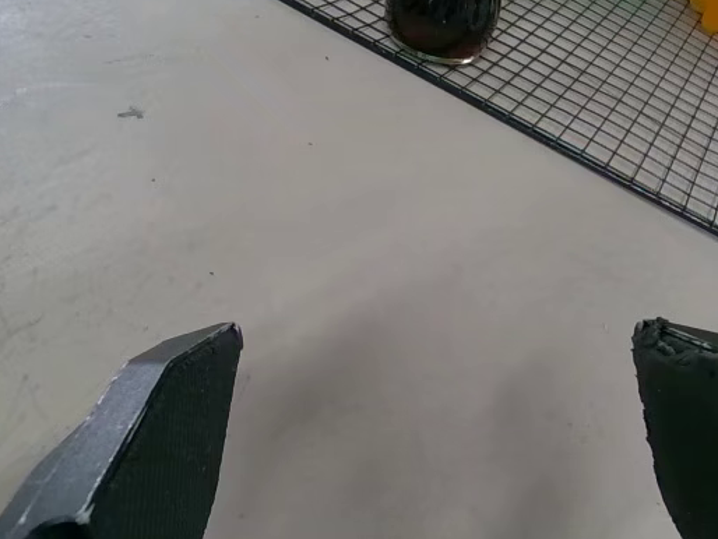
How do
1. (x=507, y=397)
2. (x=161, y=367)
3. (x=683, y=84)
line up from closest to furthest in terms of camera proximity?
(x=161, y=367) < (x=507, y=397) < (x=683, y=84)

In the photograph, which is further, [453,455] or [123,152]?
[123,152]

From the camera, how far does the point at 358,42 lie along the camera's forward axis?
262 mm

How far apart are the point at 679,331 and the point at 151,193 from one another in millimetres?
146

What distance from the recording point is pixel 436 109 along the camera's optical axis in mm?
241

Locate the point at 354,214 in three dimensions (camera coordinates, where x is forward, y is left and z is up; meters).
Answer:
(0.182, 0.001, 0.018)

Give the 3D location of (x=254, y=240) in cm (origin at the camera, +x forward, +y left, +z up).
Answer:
(16.5, 3.1, 0.8)

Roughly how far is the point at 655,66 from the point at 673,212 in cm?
14.1

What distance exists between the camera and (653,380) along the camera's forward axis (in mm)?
88

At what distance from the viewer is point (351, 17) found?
0.891ft

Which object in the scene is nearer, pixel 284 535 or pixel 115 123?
pixel 284 535

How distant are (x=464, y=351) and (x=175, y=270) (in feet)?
0.272

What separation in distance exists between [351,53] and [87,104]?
0.117m

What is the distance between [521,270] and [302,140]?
0.091 meters

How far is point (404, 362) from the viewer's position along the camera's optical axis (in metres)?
0.147

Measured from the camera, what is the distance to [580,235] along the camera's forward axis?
200 mm

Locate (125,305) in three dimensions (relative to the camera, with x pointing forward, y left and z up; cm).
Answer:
(14.2, 6.0, -0.9)

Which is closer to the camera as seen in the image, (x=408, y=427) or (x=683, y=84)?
(x=408, y=427)

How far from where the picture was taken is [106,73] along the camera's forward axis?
0.206 meters

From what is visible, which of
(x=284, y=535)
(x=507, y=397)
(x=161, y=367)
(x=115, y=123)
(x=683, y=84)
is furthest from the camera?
(x=683, y=84)

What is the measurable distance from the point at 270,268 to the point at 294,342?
1.02 inches

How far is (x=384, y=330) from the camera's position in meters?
0.153

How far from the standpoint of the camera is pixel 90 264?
0.489ft
